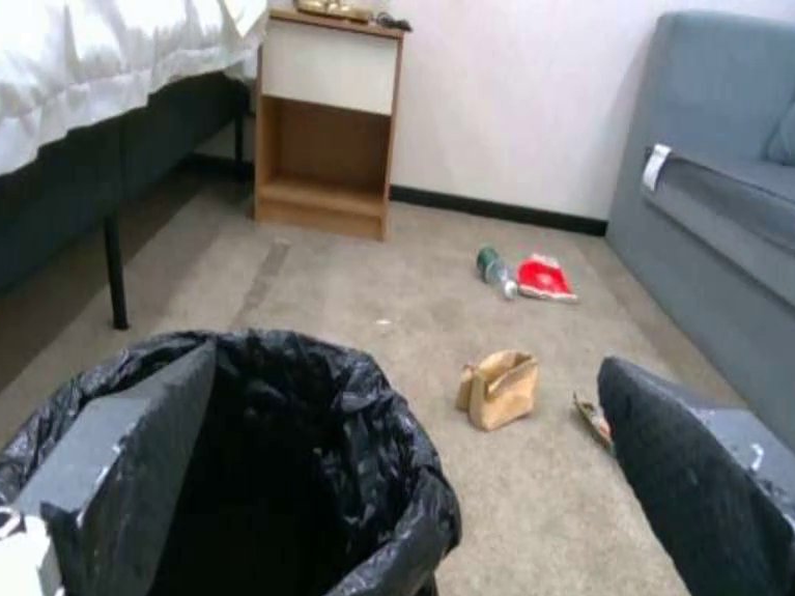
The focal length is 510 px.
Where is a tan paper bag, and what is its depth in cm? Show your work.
Location: (498, 387)
Edges: (457, 408), (537, 371)
Apparent size = sqrt((537 - 457)^2 + (408 - 371)^2) = 88 px
Real size ≈ 16.8 cm
Depth = focal length * real size / apparent size = 510 * 16.8 / 88 = 97.4 cm
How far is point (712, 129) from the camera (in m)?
1.563
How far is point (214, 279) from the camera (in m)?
1.182
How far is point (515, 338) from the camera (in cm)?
115.8
